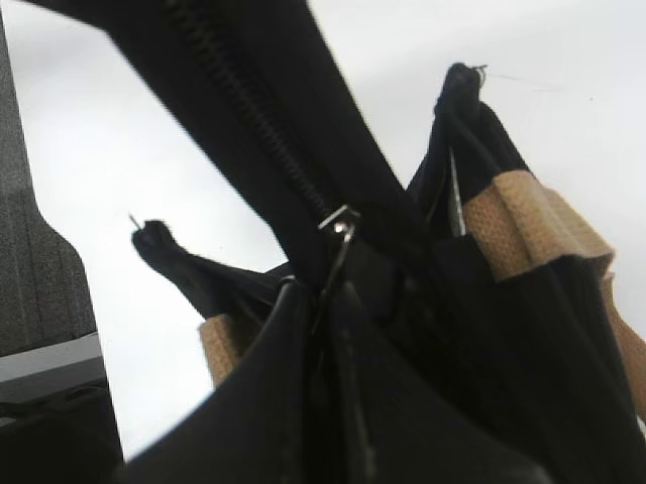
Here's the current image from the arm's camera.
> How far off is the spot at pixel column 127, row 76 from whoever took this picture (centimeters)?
40.1 cm
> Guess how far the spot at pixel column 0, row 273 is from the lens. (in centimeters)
128.4 cm
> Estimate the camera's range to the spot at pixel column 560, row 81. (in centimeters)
35.1 cm
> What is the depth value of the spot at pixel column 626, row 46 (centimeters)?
35.2 cm
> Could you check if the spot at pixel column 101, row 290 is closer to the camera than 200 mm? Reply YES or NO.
NO
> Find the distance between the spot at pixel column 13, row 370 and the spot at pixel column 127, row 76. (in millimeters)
576 mm
